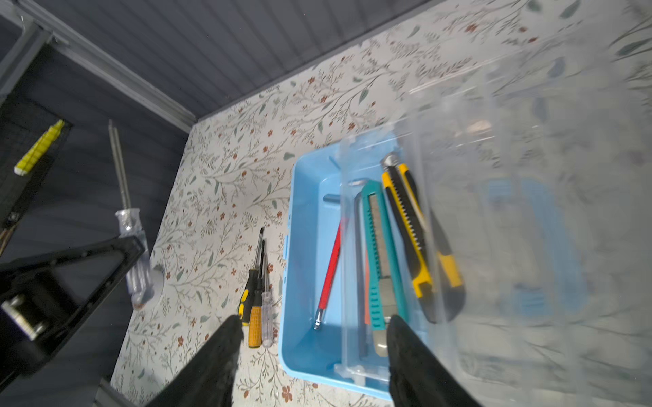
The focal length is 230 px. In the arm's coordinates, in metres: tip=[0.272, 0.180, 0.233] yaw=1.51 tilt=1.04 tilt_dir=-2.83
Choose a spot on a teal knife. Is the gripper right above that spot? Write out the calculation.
Teal knife: pixel (379, 247)
Where the gripper would land: (414, 323)
Error right in the picture ≈ -0.007 m
Error up in the picture ≈ 0.067 m
Picture right, in the arm's axes = (cos(yaw), sin(yaw)) = (cos(1.51), sin(1.51)) = (0.061, 0.998)
Picture up, in the arm's axes = (-sin(yaw), cos(yaw)) = (-0.998, 0.061)
Move = error right × picture right + error up × picture up = -0.007 × (0.061, 0.998) + 0.067 × (-0.998, 0.061) = (-0.067, -0.003) m
Target = tip + move = (0.272, 0.180) + (-0.067, -0.003) = (0.205, 0.177) m
Length of the move = √((-0.067)² + (-0.003)²) = 0.067 m
Lined up (within 0.02 m)? 0.067 ≥ 0.02, so no
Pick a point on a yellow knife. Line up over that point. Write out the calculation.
Yellow knife: pixel (406, 218)
Where the gripper would land: (414, 323)
Error right in the picture ≈ 0.026 m, ignoring height (the point only appears left of the landing spot because of the viewpoint)
Error up in the picture ≈ 0.087 m
Picture right, in the arm's axes = (cos(yaw), sin(yaw)) = (cos(1.51), sin(1.51)) = (0.061, 0.998)
Picture up, in the arm's axes = (-sin(yaw), cos(yaw)) = (-0.998, 0.061)
Move = error right × picture right + error up × picture up = 0.026 × (0.061, 0.998) + 0.087 × (-0.998, 0.061) = (-0.085, 0.031) m
Target = tip + move = (0.272, 0.180) + (-0.085, 0.031) = (0.187, 0.211) m
Length of the move = √((-0.085)² + 0.031²) = 0.090 m
Lined up already (within 0.02 m)? 0.090 ≥ 0.02, so no
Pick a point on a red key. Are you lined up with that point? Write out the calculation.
Red key: pixel (331, 268)
Where the gripper would land: (414, 323)
Error right in the picture ≈ -0.100 m
Error up in the picture ≈ 0.068 m
Picture right, in the arm's axes = (cos(yaw), sin(yaw)) = (cos(1.51), sin(1.51)) = (0.061, 0.998)
Picture up, in the arm's axes = (-sin(yaw), cos(yaw)) = (-0.998, 0.061)
Move = error right × picture right + error up × picture up = -0.100 × (0.061, 0.998) + 0.068 × (-0.998, 0.061) = (-0.074, -0.096) m
Target = tip + move = (0.272, 0.180) + (-0.074, -0.096) = (0.198, 0.084) m
Length of the move = √((-0.074)² + (-0.096)²) = 0.121 m
Lined up (within 0.02 m)? 0.121 ≥ 0.02, so no
